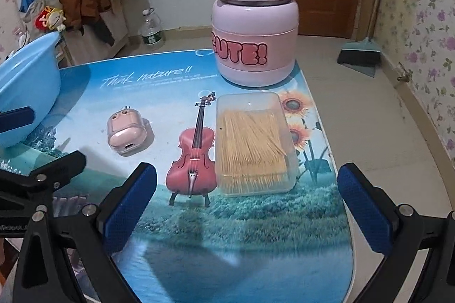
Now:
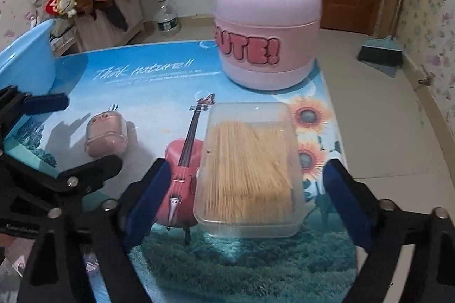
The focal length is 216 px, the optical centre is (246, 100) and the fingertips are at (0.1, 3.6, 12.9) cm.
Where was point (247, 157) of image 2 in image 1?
[248, 136]
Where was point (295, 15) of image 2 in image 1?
[278, 25]
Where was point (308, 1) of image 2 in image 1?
[287, 13]
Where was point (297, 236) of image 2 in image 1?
[293, 191]
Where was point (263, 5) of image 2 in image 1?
[252, 18]
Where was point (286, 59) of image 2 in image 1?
[272, 60]
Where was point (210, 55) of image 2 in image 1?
[207, 61]
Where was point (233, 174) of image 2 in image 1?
[239, 149]
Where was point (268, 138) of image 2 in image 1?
[263, 121]
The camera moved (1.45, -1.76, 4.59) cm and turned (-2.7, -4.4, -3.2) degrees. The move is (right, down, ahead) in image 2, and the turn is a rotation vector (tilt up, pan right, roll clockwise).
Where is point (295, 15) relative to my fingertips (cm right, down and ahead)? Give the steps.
Same point in image 1: (278, 25)
Lens distortion: small
With the camera's turn undone = (278, 25) rotated by (2.7, 4.4, 3.2) degrees = (301, 15)
Disparity in x = 301 - 295 = 6 px, too small to triangulate
Estimated depth ≈ 15.9 cm
Right of the camera ≈ 3.9 cm
Down from the camera ≈ -6.7 cm
From the fingertips = (right, down, depth) - fingertips = (3.9, -6.7, 15.9) - (0.1, 3.6, 12.9) = (3.8, -10.3, 3.0) cm
Between the fingers? no
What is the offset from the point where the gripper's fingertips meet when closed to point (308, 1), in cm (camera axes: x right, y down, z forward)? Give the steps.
Same point in image 1: (287, 13)
Lens distortion: too large to triangulate
Estimated depth ≈ 15.9 cm
Right of the camera ≈ 5.0 cm
Down from the camera ≈ -8.2 cm
From the fingertips = (right, down, depth) - fingertips = (5.0, -8.2, 15.9) - (0.1, 3.6, 12.9) = (4.9, -11.8, 3.0) cm
Between the fingers? no
